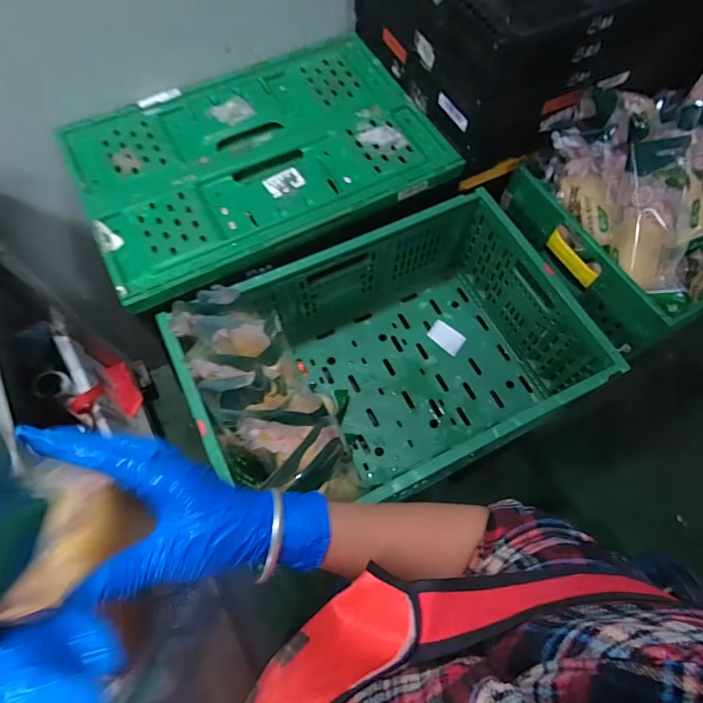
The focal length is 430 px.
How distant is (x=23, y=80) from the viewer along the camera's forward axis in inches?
28.15

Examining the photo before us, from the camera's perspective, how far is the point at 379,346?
33.84 inches

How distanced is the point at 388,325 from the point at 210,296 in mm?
370

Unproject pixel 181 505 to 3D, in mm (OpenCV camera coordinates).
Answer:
(-109, 100, 275)

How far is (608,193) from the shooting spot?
0.682 m

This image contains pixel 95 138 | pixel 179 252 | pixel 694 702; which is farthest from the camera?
pixel 95 138

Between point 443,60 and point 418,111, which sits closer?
point 443,60

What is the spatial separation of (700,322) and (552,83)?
997 millimetres

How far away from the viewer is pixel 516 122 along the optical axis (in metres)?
0.697

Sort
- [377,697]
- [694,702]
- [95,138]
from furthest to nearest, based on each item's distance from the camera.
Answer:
[95,138]
[377,697]
[694,702]

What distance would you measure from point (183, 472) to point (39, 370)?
2.697 ft

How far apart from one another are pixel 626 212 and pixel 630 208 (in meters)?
0.011

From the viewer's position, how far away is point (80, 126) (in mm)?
750

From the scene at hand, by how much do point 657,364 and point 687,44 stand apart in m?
0.967

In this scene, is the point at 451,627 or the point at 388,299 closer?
the point at 451,627

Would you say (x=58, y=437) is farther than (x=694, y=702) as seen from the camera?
Yes

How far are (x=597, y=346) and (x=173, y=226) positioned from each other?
0.660 m

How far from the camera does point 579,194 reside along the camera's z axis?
28.84 inches

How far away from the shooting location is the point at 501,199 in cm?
84.2

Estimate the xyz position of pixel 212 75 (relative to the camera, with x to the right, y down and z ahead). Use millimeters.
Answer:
(-250, -496, 803)

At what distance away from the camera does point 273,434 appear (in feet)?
1.989

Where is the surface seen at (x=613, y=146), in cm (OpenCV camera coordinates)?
(41.4, -32.1, 68.2)

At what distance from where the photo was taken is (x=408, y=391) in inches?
32.37
